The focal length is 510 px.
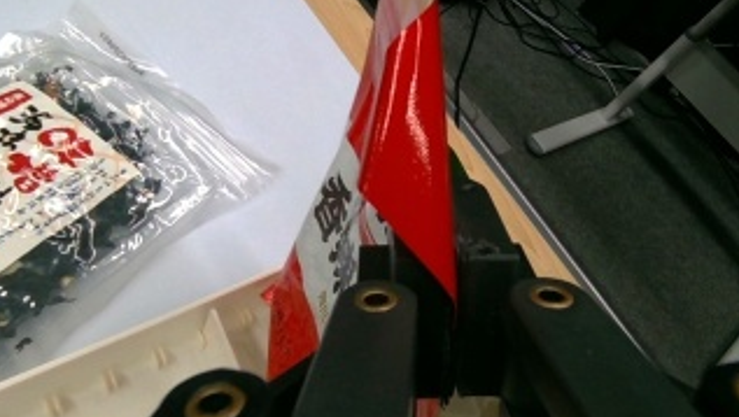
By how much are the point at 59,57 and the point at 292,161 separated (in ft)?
0.572

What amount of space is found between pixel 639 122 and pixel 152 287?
1.862m

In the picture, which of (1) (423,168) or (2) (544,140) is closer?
(1) (423,168)

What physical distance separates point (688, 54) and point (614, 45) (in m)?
0.588

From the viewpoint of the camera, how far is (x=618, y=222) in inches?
58.60

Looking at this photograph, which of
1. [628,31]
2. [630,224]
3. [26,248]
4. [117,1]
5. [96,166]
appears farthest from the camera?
[628,31]

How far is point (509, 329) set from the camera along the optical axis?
0.236 ft

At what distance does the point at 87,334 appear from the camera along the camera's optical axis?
0.954 ft

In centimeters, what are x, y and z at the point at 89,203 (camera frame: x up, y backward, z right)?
(0.3, -30.7, -16.6)

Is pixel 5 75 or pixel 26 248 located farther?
pixel 5 75

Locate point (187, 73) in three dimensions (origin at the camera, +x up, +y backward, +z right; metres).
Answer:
(0.106, -0.398, -0.142)

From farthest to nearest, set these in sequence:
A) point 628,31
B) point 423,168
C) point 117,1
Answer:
1. point 628,31
2. point 117,1
3. point 423,168

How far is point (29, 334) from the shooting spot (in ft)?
0.887

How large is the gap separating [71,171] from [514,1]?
6.233 feet

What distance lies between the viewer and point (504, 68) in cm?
166.4

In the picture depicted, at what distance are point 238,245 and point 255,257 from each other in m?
0.013

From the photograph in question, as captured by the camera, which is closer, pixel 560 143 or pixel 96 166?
pixel 96 166

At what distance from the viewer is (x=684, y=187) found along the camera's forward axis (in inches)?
65.81

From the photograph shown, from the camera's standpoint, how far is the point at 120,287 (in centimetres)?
30.6

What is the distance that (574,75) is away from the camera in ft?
5.835

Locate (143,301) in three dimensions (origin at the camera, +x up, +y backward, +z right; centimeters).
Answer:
(-5.5, -30.8, -13.3)

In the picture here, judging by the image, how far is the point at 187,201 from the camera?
1.106ft

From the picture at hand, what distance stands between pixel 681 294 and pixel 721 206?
1.597 feet
